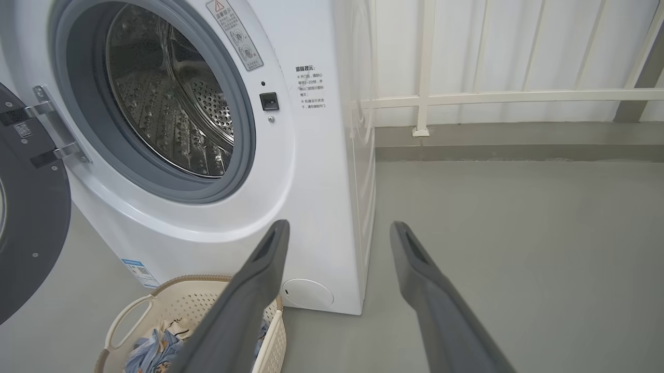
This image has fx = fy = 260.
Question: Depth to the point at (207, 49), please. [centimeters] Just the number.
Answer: 29.5

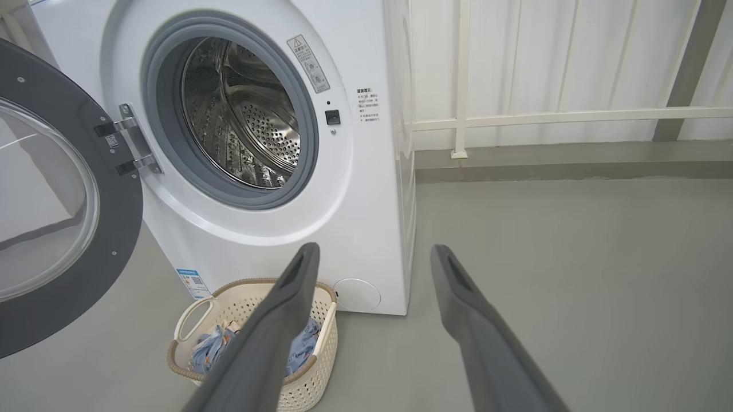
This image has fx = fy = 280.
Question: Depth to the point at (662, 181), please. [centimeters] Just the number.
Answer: 98.4

